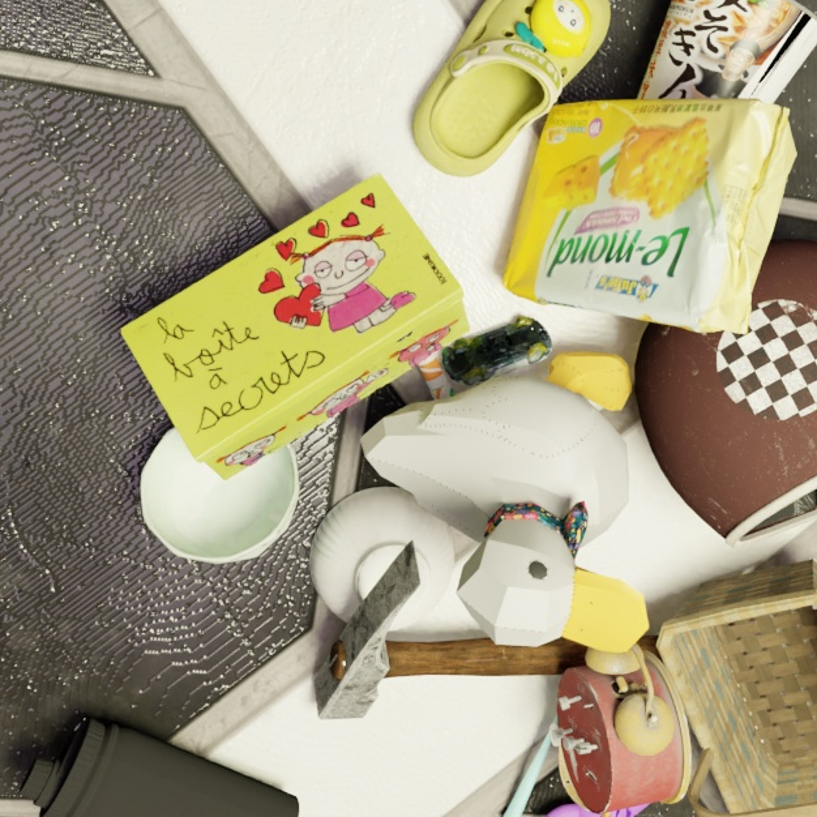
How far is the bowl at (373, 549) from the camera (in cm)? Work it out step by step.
Endpoints: (310, 559), (455, 559)
Real size ≈ 11.5 cm
Size in the image = 455 - 310 = 145 px
Focal length ≈ 1200 px
Depth = focal length × real size / size in the image = 1200 × 11.5 / 145 = 95.2 cm
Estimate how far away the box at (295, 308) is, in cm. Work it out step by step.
Endpoints: (163, 409), (432, 244)
Real size ≈ 22.9 cm
Size in the image = √((432 - 163)² + (409 - 244)²) = 316 px
Depth = focal length × real size / size in the image = 1200 × 22.9 / 316 = 87.0 cm
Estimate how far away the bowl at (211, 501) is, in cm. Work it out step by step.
Endpoints: (139, 495), (298, 495)
Real size ≈ 12.0 cm
Size in the image = 298 - 139 = 159 px
Depth = focal length × real size / size in the image = 1200 × 12.0 / 159 = 90.6 cm
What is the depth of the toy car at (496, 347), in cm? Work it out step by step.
Endpoints: (445, 371), (547, 331)
Real size ≈ 8.8 cm
Size in the image = √((547 - 445)² + (371 - 331)²) = 110 px
Depth = focal length × real size / size in the image = 1200 × 8.8 / 110 = 96.0 cm
